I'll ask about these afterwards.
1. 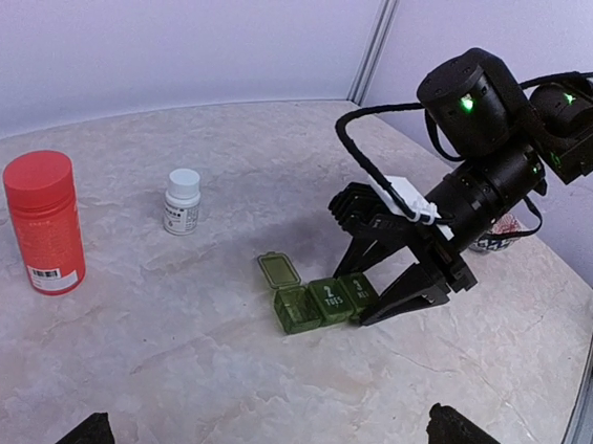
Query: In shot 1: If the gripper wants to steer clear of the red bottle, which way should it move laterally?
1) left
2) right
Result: 2
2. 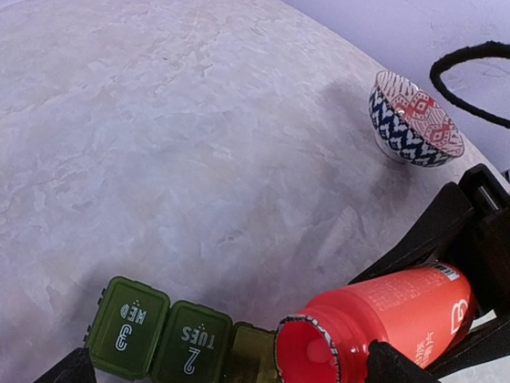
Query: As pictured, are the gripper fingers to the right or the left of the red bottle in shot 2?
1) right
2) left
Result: 2
